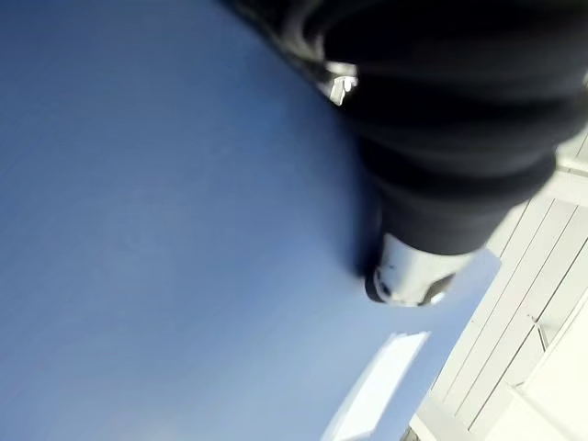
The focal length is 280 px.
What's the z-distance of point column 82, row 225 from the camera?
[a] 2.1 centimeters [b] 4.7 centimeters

[b]

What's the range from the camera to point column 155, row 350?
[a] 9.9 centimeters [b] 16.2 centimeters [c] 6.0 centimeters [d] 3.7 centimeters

[c]

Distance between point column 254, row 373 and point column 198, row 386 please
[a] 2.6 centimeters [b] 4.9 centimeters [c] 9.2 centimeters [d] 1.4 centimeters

[d]

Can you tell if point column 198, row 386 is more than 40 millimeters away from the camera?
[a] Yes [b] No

[a]

